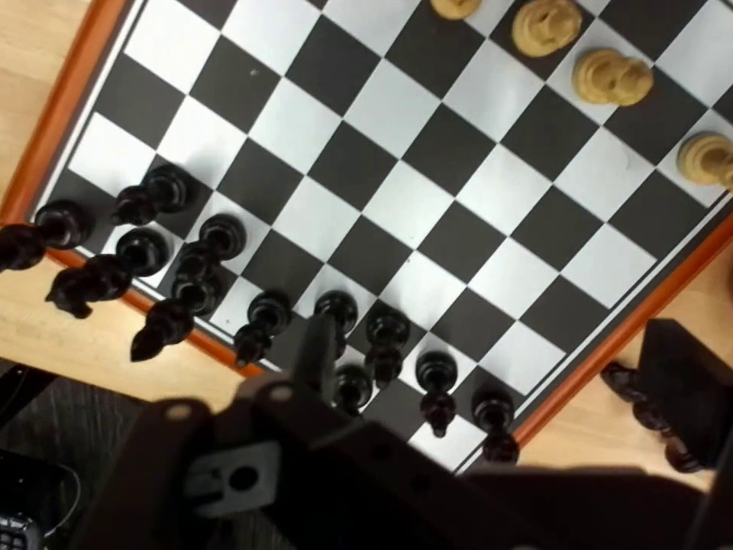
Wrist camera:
which of the spot at column 601, row 124 and the spot at column 573, row 489 does the camera see from farther away
(A) the spot at column 573, row 489 (B) the spot at column 601, row 124
Answer:
(B)
How far off is the board seen at column 518, row 270 from whoever took this picture?
(A) 47.6 cm (B) 33.2 cm (C) 68.3 cm
Answer:
(B)
Give me the direct distance from the spot at column 573, row 489 to the board seen at column 518, row 270.
(A) 25.2 cm (B) 3.0 cm (C) 12.4 cm (D) 6.1 cm
Answer:
(A)
Please estimate how far the spot at column 648, row 200 lies from the spot at column 18, row 95.
(A) 75.8 cm (B) 308.5 cm (C) 37.5 cm (D) 152.9 cm
Answer:
(C)
What distance is the spot at column 26, row 167 from the camera at?
(A) 64.7 cm (B) 120.3 cm (C) 223.7 cm (D) 34.8 cm
Answer:
(D)
Camera-to-spot at column 595, row 53 range?
(A) 15.7 cm (B) 28.1 cm
Answer:
(B)
